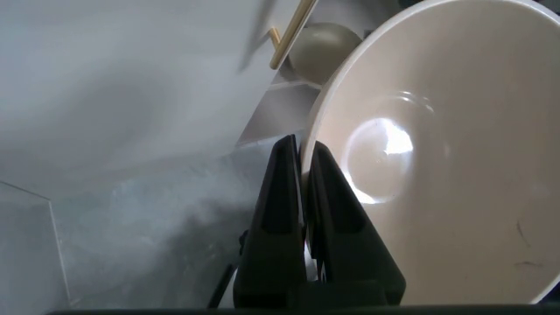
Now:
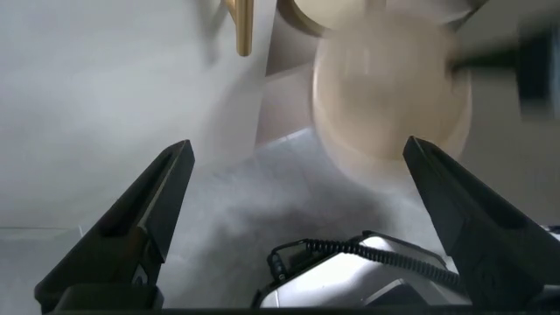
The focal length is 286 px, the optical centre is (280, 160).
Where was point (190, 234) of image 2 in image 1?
[161, 219]
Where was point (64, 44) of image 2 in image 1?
[170, 42]
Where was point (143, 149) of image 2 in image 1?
[158, 128]
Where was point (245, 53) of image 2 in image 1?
[275, 67]
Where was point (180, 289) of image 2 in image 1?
[146, 270]
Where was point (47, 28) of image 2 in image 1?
[169, 31]
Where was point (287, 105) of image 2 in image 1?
[265, 114]
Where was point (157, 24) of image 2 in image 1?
[227, 39]
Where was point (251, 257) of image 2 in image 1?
[216, 245]
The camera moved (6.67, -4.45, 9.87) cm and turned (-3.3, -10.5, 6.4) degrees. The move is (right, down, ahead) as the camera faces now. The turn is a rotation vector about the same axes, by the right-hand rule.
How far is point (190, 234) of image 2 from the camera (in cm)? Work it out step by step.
Same point in image 1: (161, 219)
Lens distortion: small
With the camera's turn undone = (161, 219) rotated by (3.3, 10.5, -6.4) degrees = (225, 209)
Shift in x = 225 - 190 = 35 px
Pixels from centre = 225 - 280 = -55 px
Depth = (focal length · move right - pixels from centre · move ahead) / shift = (286 · 6.67 - (-55) · 9.87) / 35 = (1907.62 - (-542.85)) / 35 = 2450.47 / 35 = 70.0 cm
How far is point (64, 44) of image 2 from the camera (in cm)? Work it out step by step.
Same point in image 1: (170, 42)
Lens distortion: small
With the camera's turn undone = (170, 42) rotated by (3.3, 10.5, -6.4) degrees = (212, 39)
Shift in x = 212 - 64 = 148 px
Pixels from centre = 212 - 280 = -68 px
Depth = (focal length · move right - pixels from centre · move ahead) / shift = (286 · 6.67 - (-68) · 9.87) / 148 = (1907.62 - (-671.16)) / 148 = 2578.78 / 148 = 17.4 cm
